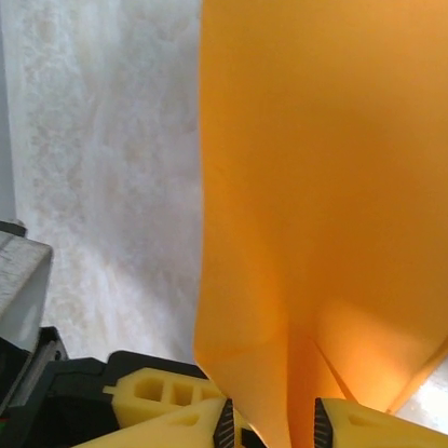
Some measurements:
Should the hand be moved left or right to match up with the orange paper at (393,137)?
right
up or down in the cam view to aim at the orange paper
up
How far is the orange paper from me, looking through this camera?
about 4.1 inches
